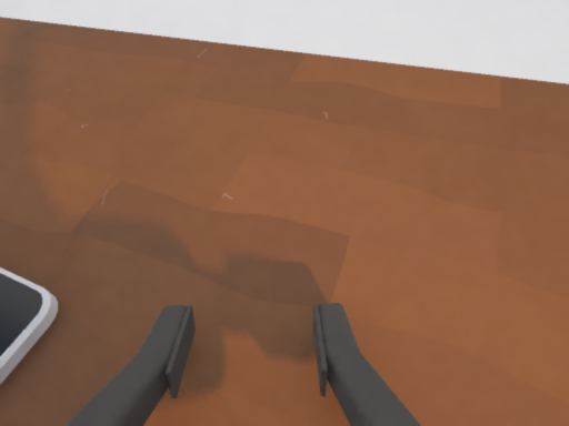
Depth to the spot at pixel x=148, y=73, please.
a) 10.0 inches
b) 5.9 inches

a) 10.0 inches

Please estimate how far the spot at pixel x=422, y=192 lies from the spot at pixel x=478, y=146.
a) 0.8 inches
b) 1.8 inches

b) 1.8 inches

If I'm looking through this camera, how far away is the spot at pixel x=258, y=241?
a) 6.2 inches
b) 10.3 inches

a) 6.2 inches

